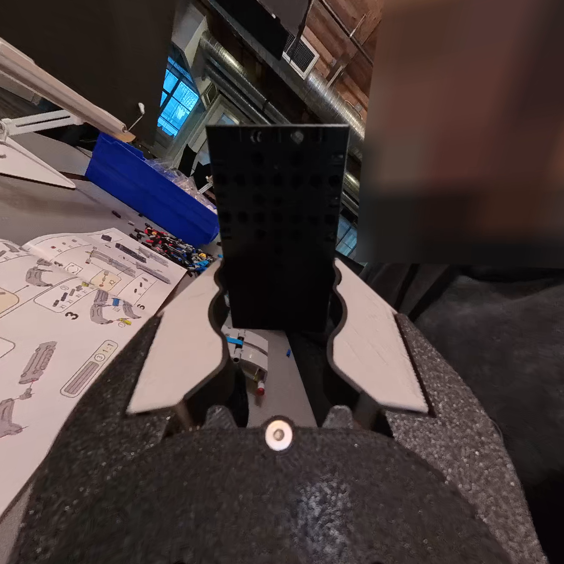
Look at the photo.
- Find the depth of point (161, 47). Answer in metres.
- 0.455 m
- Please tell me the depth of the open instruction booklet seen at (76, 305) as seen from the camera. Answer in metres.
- 0.183 m
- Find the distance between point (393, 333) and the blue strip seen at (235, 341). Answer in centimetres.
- 20.8 cm
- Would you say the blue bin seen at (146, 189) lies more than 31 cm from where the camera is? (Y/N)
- Y
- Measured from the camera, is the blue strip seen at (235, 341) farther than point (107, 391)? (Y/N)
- Y
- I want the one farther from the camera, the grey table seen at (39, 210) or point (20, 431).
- the grey table seen at (39, 210)
